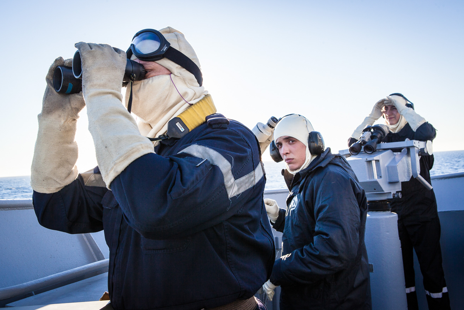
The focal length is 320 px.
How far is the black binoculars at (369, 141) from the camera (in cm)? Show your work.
Endpoints: (379, 124), (354, 155)
Actual span ≈ 34.3 cm
Apparent span = √((379 - 354)² + (155 - 124)²) = 40 px
Distance from the camera = focal length × actual span / apparent span = 320 × 34.3 / 40 = 274.4 cm
